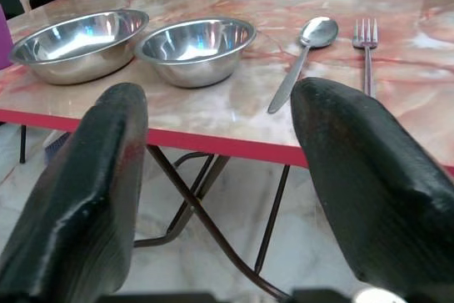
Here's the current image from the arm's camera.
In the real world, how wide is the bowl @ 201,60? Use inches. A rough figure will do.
4 inches
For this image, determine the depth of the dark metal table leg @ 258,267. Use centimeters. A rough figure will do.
80 centimeters
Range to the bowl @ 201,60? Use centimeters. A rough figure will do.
29 centimeters
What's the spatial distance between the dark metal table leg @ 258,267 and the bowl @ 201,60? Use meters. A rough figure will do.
0.68 meters
